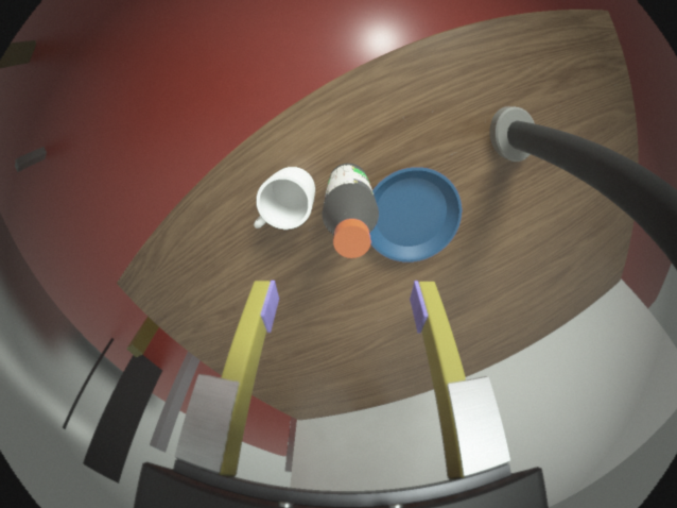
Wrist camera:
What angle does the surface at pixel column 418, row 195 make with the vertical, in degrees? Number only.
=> 90
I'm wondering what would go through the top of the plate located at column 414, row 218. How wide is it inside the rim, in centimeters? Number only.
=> 15.0
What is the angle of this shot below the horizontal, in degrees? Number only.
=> 58
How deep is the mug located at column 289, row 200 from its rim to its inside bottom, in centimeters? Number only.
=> 5.9
